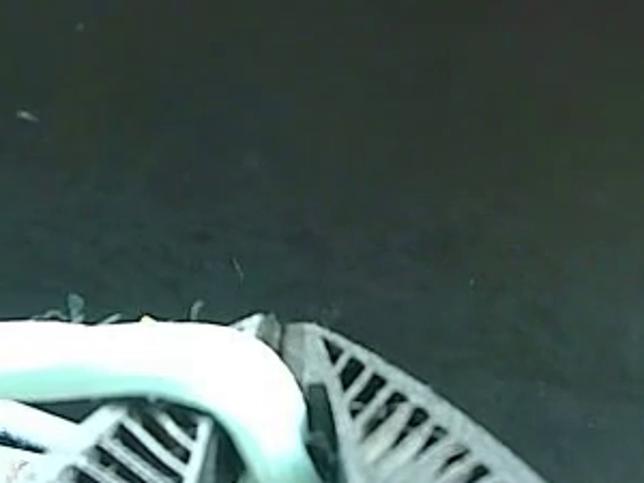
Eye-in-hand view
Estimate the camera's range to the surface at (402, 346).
15.9 in.
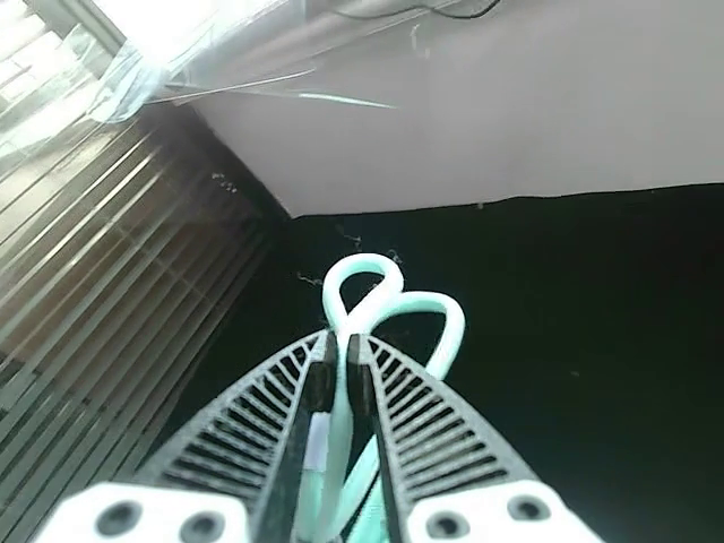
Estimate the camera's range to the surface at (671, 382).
14.6 in.
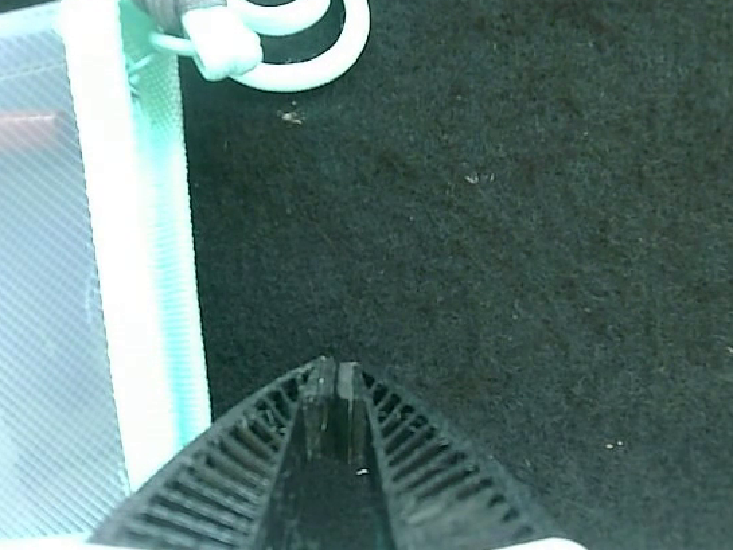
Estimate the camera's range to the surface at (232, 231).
6.1 in.
